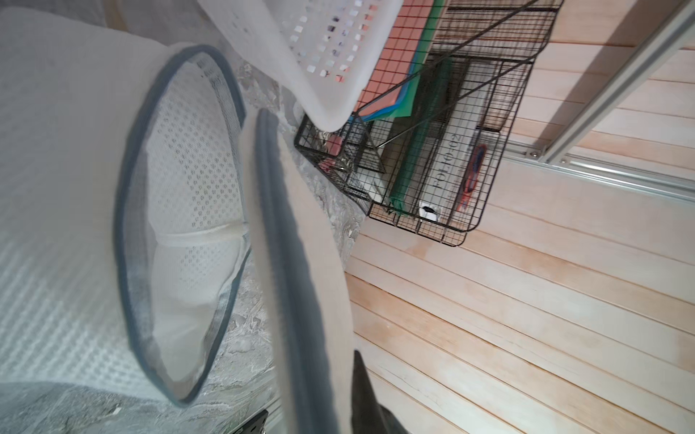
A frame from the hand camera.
Say which is nearer to the lens: the spot at pixel column 556, row 191 or the spot at pixel column 280, row 53. The spot at pixel column 280, row 53.
closer to camera: the spot at pixel column 556, row 170 or the spot at pixel column 322, row 29? The spot at pixel column 322, row 29.
The spot at pixel column 376, row 109 and the spot at pixel column 428, row 91: which is further from the camera? The spot at pixel column 428, row 91.
The spot at pixel column 513, row 169 — depth (centimetres)? About 63.1 cm.
Between the spot at pixel column 322, row 29 and the spot at pixel column 376, row 109, how far is it (centimetres)? About 10.2 cm.
